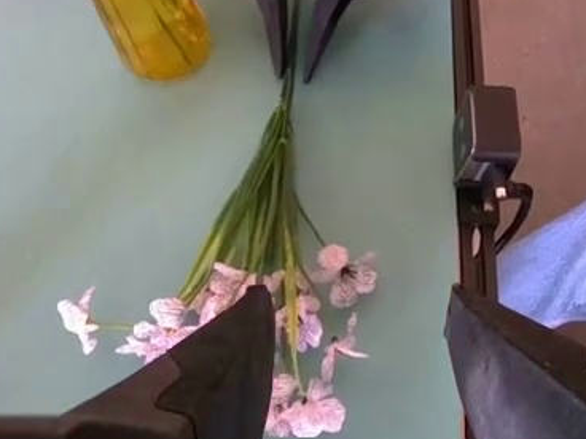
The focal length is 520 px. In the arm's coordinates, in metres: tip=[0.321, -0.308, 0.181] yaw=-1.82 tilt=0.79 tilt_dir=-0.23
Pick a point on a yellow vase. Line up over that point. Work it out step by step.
Yellow vase: at (142, 8)
Where the gripper would land: (343, 399)
Gap right in the picture ≈ -0.121 m
Gap up in the picture ≈ 0.225 m
Picture right, in the arm's axes = (cos(yaw), sin(yaw)) = (cos(-1.82), sin(-1.82)) = (-0.247, -0.969)
Picture up, in the arm's axes = (-sin(yaw), cos(yaw)) = (0.969, -0.247)
Move = gap right × picture right + gap up × picture up = -0.121 × (-0.247, -0.969) + 0.225 × (0.969, -0.247) = (0.248, 0.062) m
Goal = tip + move = (0.321, -0.308) + (0.248, 0.062) = (0.569, -0.246) m
Length of the move = √(0.248² + 0.062²) = 0.256 m
Already lined up (within 0.02 m)? 0.256 ≥ 0.02, so no
